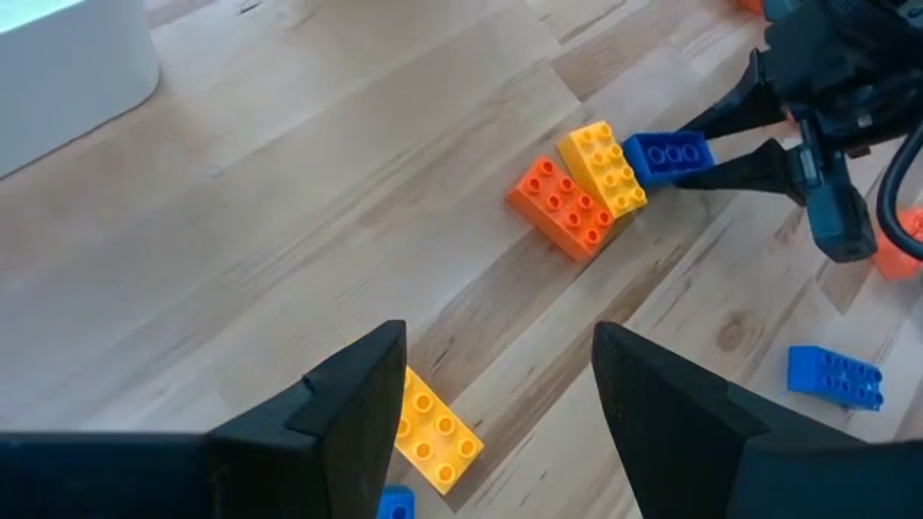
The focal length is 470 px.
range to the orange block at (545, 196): 28.7 centimeters.
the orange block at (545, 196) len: 6.3 centimeters.
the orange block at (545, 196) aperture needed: 3.7 centimeters.
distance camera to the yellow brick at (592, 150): 30.6 centimeters.
